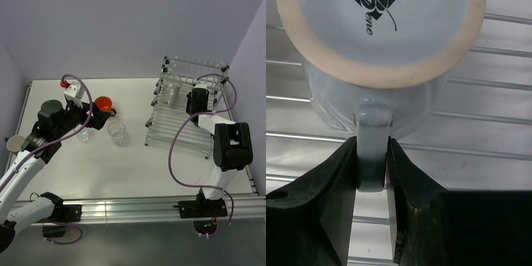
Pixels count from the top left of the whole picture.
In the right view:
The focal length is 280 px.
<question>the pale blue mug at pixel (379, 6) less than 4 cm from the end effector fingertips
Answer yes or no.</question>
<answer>No.</answer>
